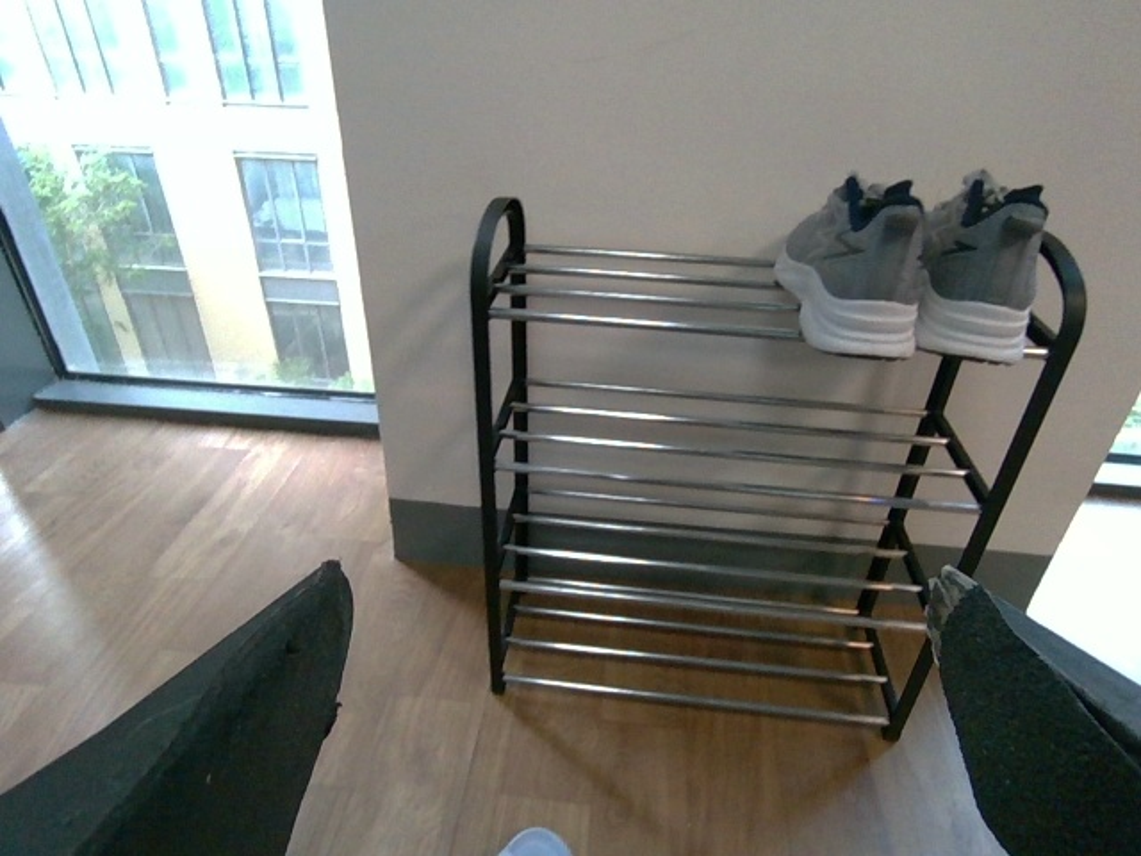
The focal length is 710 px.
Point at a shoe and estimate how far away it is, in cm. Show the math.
Location: (849, 259)
Endpoints: (841, 352), (856, 178)
Span in pixels = √((856 - 841)² + (352 - 178)²) = 175 px
Real span ≈ 13.4 cm
Depth = focal length · real span / span in pixels = 710 · 13.4 / 175 = 54.4 cm
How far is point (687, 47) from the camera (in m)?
0.63
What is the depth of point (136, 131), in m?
1.23
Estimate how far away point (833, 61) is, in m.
0.63
